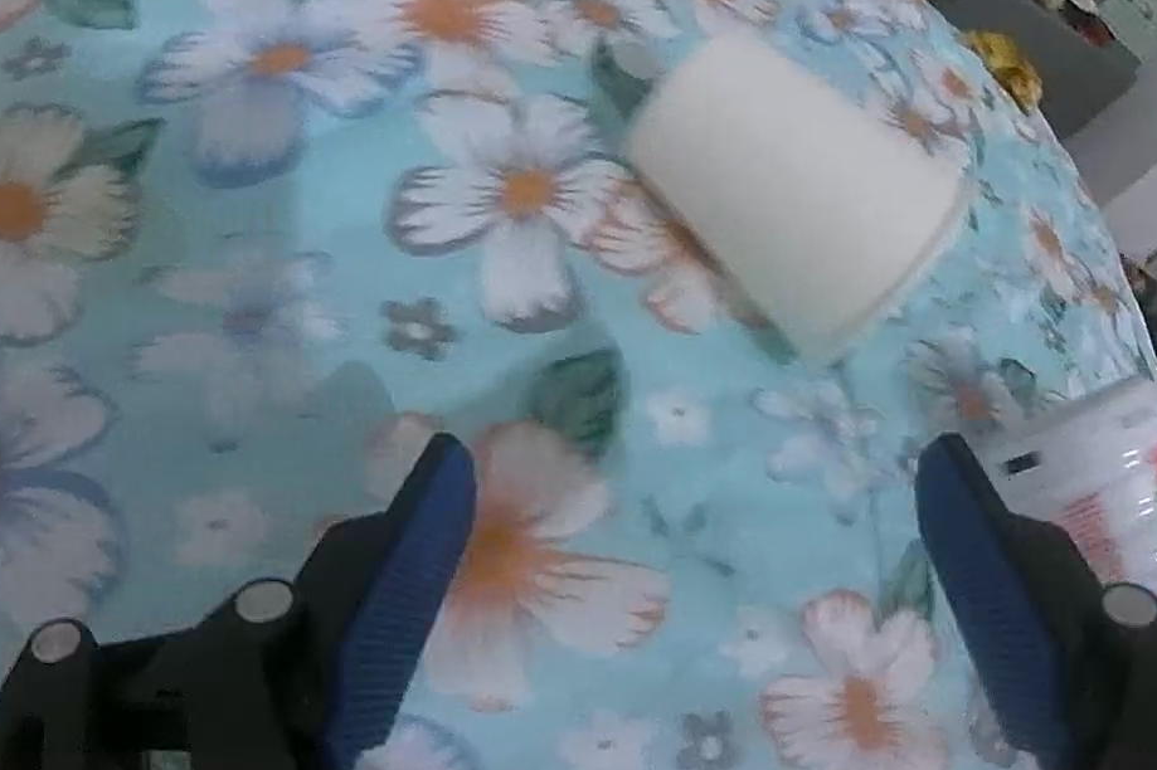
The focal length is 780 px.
To pick up the white paper cup near <808, 200>, how wide is it across? [cm] Round it. About 6 centimetres.
Estimate the camera's range to the floral cloth. [cm] Round it. About 17 centimetres.
Report the longest visible dimension of the white paper cup near <808, 200>. [cm] Round it. About 9 centimetres.
